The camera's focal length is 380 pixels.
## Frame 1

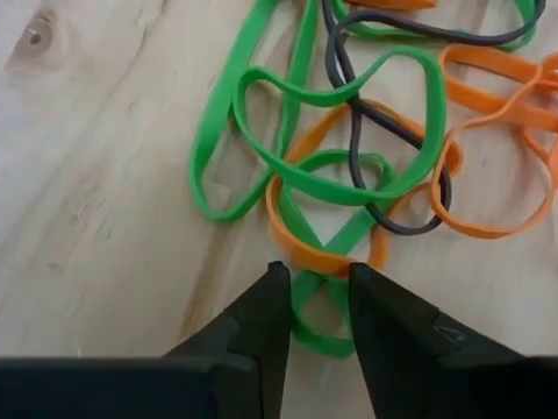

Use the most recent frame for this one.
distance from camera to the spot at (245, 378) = 4.8 cm.
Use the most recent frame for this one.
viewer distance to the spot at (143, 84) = 11.0 cm.
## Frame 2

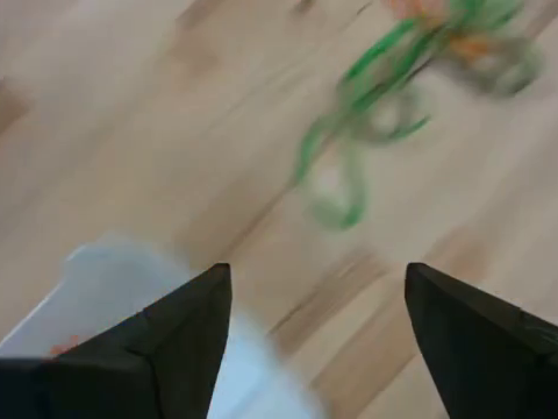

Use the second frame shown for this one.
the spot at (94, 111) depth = 22.7 cm.
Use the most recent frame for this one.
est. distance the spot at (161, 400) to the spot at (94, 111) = 20.9 cm.
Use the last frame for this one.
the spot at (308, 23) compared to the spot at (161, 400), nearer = The spot at (161, 400).
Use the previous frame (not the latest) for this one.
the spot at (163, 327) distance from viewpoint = 10.3 cm.
